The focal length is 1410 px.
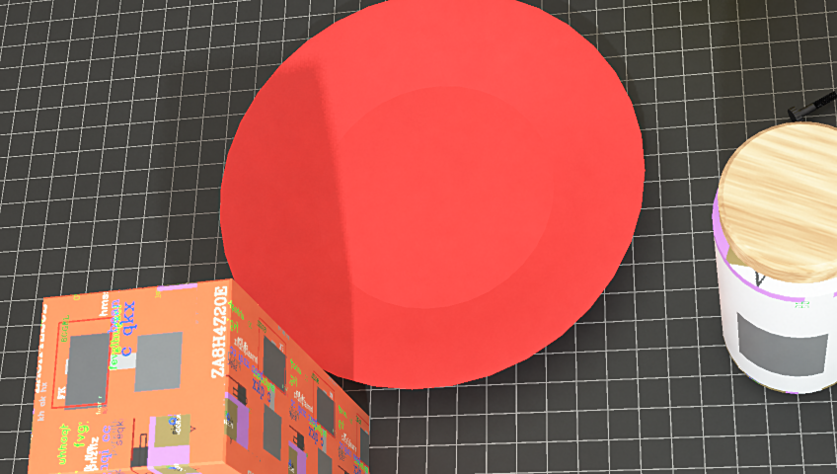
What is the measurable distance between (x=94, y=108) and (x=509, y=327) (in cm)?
27.0

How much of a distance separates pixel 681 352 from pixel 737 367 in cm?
2.6

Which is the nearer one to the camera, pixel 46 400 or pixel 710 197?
pixel 46 400

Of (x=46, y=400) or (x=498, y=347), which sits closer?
(x=46, y=400)

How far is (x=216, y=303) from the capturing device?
0.49 m

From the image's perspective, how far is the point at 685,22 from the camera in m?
0.70

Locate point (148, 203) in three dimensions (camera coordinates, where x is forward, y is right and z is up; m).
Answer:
(0.729, -0.140, 0.017)

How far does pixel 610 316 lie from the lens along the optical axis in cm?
65.0

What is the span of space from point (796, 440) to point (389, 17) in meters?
0.29

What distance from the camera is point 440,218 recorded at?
2.244ft

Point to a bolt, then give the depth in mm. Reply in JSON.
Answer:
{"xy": [810, 108], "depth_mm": 659}

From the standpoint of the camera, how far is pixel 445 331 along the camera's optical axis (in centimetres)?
65.6

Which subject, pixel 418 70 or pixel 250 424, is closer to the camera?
pixel 250 424

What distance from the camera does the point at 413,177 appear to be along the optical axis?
69.6cm

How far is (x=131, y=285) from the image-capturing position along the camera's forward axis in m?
0.71

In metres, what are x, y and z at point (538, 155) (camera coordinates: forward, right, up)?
(0.685, 0.058, 0.040)

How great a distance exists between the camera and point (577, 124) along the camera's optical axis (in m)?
0.68

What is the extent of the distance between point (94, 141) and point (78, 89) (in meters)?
0.04
